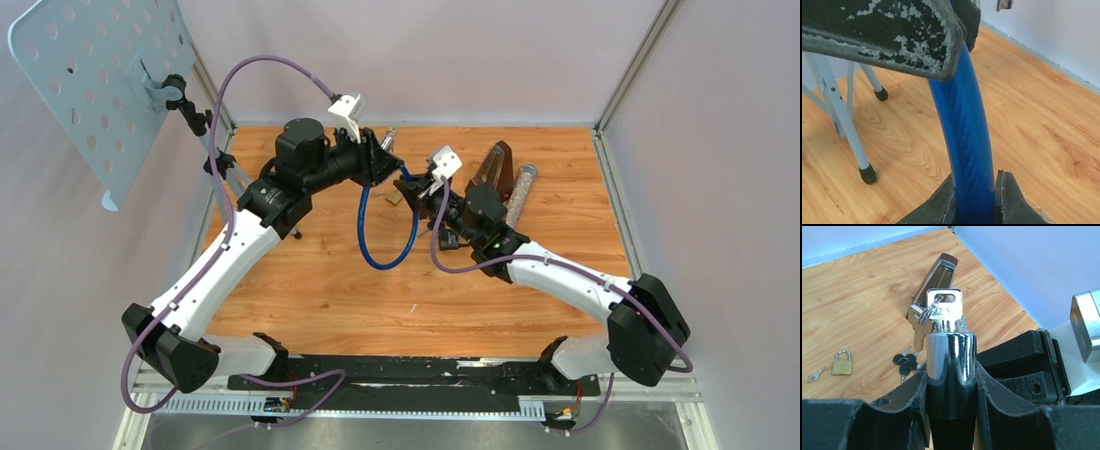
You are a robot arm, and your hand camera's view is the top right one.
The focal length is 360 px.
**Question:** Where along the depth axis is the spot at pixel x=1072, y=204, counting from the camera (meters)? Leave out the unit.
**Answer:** 0.452

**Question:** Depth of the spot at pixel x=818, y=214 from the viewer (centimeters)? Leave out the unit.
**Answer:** 47.3

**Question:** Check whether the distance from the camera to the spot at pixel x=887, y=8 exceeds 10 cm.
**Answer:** No

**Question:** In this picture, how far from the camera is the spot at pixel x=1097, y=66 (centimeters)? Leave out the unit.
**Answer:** 63.4

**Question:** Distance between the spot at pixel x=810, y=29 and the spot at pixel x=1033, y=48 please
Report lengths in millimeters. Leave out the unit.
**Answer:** 704

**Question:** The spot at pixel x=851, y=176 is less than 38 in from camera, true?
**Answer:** Yes

